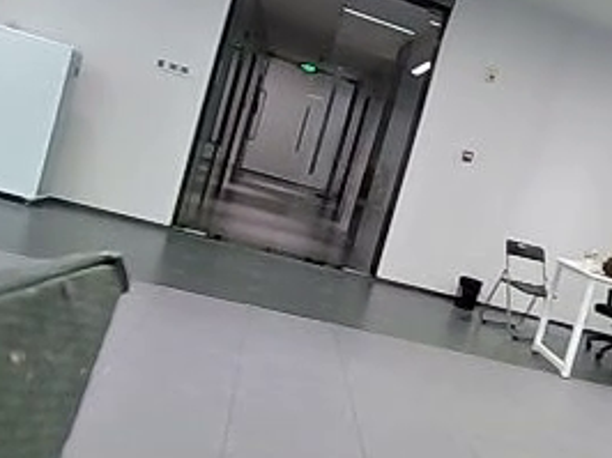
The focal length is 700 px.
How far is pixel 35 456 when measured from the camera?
8.5 centimetres

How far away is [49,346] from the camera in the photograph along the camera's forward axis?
8.7 centimetres

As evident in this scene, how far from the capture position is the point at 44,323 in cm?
8.6

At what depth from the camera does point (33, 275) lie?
85 millimetres

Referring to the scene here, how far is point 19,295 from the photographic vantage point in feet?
0.267
